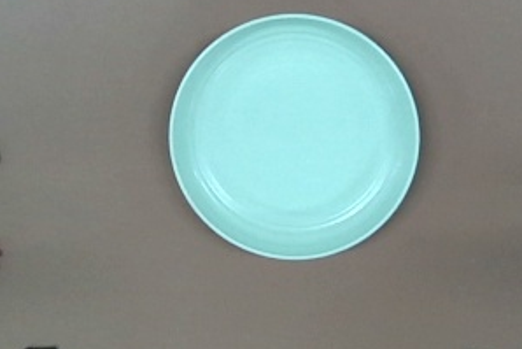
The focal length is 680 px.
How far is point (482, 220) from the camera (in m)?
0.568
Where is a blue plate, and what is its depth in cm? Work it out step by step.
Position in the image: (293, 116)
Opposite edges: (170, 136), (419, 136)
Apparent span = 419 − 170 = 249 px
Physical span ≈ 19.8 cm
Depth = focal length × physical span ÷ apparent span = 680 × 19.8 ÷ 249 = 54.1 cm
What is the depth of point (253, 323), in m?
0.590
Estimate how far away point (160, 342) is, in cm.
59.6
